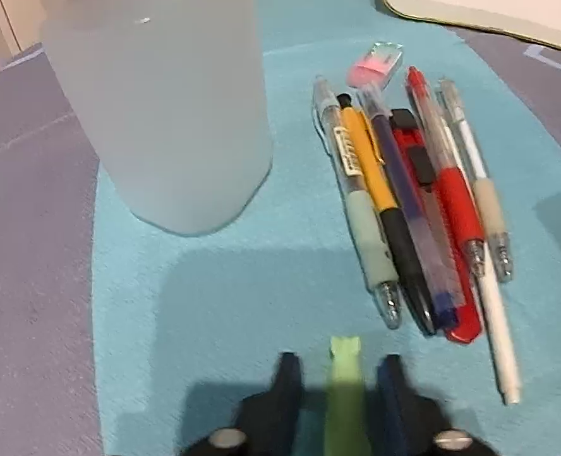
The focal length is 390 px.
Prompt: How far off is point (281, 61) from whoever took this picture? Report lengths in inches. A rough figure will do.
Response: Looks like 9in.

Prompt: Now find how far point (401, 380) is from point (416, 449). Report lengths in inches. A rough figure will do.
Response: Roughly 1in.

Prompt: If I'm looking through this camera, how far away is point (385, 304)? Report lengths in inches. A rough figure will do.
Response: Approximately 5in.

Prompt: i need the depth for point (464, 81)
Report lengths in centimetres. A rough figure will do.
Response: 21cm or so.

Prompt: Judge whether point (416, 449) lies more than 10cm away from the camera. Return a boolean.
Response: False

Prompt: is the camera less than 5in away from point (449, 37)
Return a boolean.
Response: False

